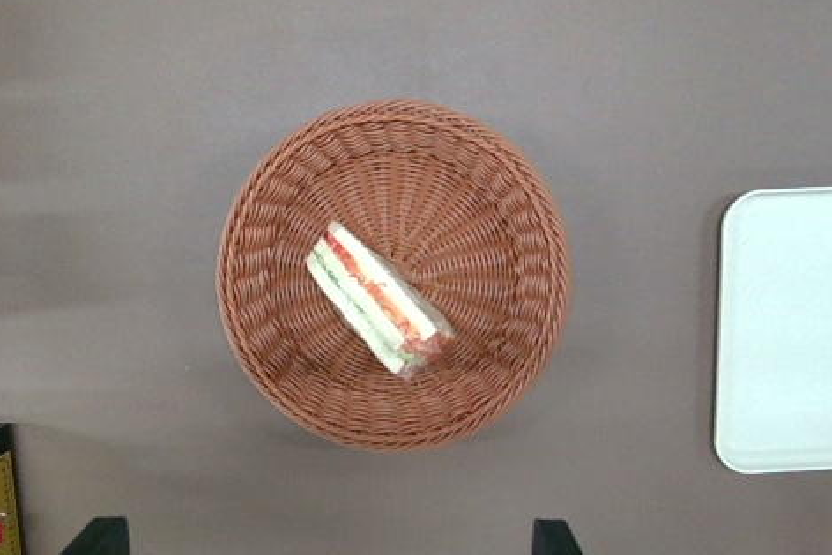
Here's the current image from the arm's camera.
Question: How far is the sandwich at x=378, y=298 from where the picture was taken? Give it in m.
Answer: Roughly 0.532 meters.

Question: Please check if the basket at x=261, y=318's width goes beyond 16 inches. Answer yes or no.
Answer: no

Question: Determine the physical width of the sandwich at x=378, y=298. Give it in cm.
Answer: 5.4 centimeters

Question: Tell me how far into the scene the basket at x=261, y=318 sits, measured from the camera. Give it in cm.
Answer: The camera is 60.2 centimeters from the basket at x=261, y=318.

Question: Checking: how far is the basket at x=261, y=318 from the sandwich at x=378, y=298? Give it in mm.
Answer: That's roughly 125 millimeters.

